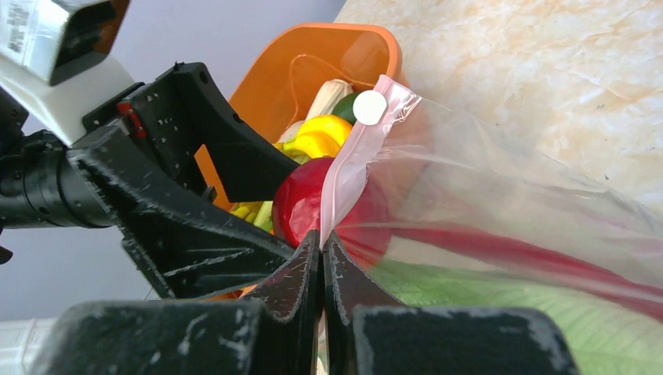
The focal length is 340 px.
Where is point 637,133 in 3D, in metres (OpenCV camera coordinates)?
(0.298, -0.054, 0.325)

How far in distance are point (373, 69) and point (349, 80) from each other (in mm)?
78

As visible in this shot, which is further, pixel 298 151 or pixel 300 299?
pixel 298 151

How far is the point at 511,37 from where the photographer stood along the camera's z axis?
1.506ft

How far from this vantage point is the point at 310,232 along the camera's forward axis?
14.1 centimetres

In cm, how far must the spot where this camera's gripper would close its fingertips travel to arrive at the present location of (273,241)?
3.8

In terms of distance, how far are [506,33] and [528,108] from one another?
0.14m

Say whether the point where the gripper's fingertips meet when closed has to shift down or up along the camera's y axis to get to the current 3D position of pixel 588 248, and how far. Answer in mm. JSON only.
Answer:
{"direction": "down", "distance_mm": 34}

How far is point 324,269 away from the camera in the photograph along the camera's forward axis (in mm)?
102

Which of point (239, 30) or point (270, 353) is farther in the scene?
point (239, 30)

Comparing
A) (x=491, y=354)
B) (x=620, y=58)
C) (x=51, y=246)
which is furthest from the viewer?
(x=51, y=246)

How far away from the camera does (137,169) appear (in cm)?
14.5

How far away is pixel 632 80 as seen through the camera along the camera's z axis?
34.8 centimetres

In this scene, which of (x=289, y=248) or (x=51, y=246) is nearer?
(x=289, y=248)

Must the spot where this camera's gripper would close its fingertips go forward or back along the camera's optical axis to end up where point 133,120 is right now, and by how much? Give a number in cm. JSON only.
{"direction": "forward", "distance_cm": 2.3}

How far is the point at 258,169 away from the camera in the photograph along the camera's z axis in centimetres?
23.3

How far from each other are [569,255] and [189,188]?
1.112ft

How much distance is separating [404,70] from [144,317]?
0.58 meters

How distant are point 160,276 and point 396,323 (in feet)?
0.56

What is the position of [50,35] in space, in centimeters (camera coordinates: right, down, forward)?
(-10.6, -5.8, 12.6)

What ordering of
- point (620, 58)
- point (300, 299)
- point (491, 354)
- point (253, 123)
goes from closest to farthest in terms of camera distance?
1. point (491, 354)
2. point (300, 299)
3. point (620, 58)
4. point (253, 123)

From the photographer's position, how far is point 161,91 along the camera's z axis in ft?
0.62

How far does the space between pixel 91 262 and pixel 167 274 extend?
1.981ft

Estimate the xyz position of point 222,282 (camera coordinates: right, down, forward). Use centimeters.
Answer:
(-6.0, 5.1, 18.5)

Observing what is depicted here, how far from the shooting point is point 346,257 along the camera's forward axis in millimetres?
109

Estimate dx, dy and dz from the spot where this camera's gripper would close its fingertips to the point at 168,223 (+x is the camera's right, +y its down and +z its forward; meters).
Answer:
(-0.075, -0.004, 0.013)

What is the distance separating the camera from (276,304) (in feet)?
0.24
